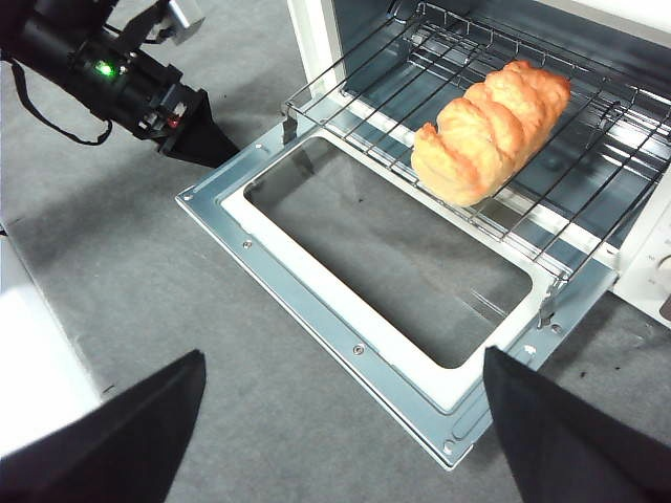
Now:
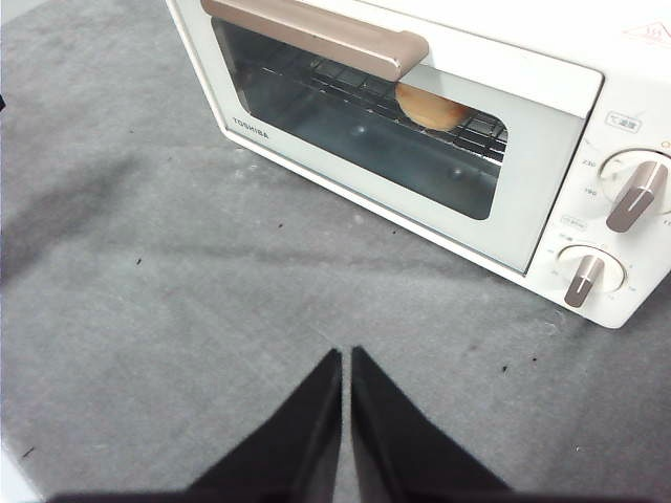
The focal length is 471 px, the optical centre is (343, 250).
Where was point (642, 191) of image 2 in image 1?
out of view
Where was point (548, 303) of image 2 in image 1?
[641, 313]
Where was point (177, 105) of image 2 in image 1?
[270, 74]
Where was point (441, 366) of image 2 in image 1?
hidden
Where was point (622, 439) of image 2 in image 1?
out of view
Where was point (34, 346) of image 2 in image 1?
[121, 291]
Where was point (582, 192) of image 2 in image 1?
out of view
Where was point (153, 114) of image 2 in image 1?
[246, 81]
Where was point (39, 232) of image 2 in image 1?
[133, 185]
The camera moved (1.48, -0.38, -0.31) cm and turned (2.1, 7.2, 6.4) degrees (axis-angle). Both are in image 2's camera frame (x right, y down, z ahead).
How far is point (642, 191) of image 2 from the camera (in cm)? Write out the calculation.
Match in image 1: out of view, so can't triangulate
Estimated depth ≈ 20.0 cm
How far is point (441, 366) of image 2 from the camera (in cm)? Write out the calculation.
Match in image 1: hidden, so can't triangulate
Estimated depth ≈ 33.2 cm
